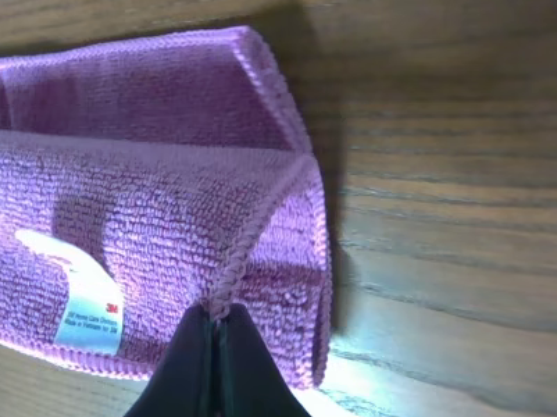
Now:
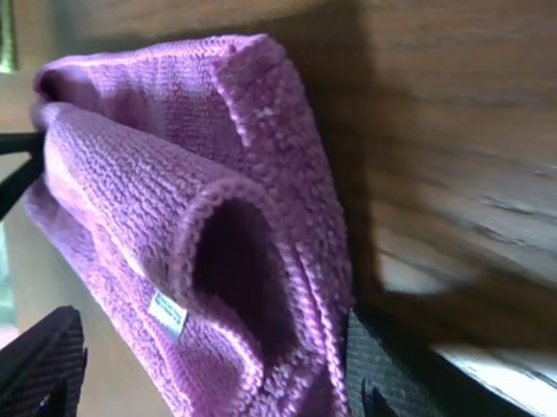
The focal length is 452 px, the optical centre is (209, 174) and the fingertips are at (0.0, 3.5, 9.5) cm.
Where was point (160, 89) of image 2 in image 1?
[108, 80]
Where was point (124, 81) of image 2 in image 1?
[44, 81]
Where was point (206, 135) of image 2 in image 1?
[166, 111]
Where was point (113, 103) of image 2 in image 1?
[27, 107]
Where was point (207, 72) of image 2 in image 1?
[170, 60]
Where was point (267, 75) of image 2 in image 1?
[261, 51]
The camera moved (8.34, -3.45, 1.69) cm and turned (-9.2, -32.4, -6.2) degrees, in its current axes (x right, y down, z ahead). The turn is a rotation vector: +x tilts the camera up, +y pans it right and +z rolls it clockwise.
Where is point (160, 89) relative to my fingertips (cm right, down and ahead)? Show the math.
Match in image 1: (108, 80)
Lens distortion: small
Without the rotation = (108, 80) rotated by (9.2, 32.4, 6.2) degrees = (390, -4)
Shift in x = 390 - 160 = 230 px
Pixels from centre = 390 - 209 = 181 px
Depth = (focal length * move right - pixels from centre * move ahead) / shift = (452 * 8.34 - 181 * 1.69) / 230 = (3769.68 - 305.89) / 230 = 3463.79 / 230 = 15.1 cm
Right of the camera = (x - centre x) * depth / focal length = (160 - 209) * 15.1 / 452 = -1.6 cm
Down from the camera = (y - centre y) * depth / focal length = (89 - 174) * 15.1 / 452 = -2.8 cm
Offset = (right, down, depth) - fingertips = (-1.6, -2.8, 15.1) - (0.0, 3.5, 9.5) = (-1.6, -6.3, 5.6) cm
Would the fingertips close on that exact spot? no
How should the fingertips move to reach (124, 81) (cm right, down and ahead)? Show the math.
Match in image 1: (44, 81)
Lens distortion: small
Without the rotation = (44, 81) rotated by (9.2, 32.4, 6.2) degrees = (322, 1)
Shift in x = 322 - 124 = 198 px
Pixels from centre = 322 - 209 = 113 px
Depth = (focal length * move right - pixels from centre * move ahead) / shift = (452 * 8.34 - 113 * 1.69) / 198 = (3769.68 - 190.97) / 198 = 3578.71 / 198 = 18.1 cm
Right of the camera = (x - centre x) * depth / focal length = (124 - 209) * 18.1 / 452 = -3.4 cm
Down from the camera = (y - centre y) * depth / focal length = (81 - 174) * 18.1 / 452 = -3.7 cm
Offset = (right, down, depth) - fingertips = (-3.4, -3.7, 18.1) - (0.0, 3.5, 9.5) = (-3.4, -7.2, 8.6) cm
Would the fingertips close on that exact spot? no
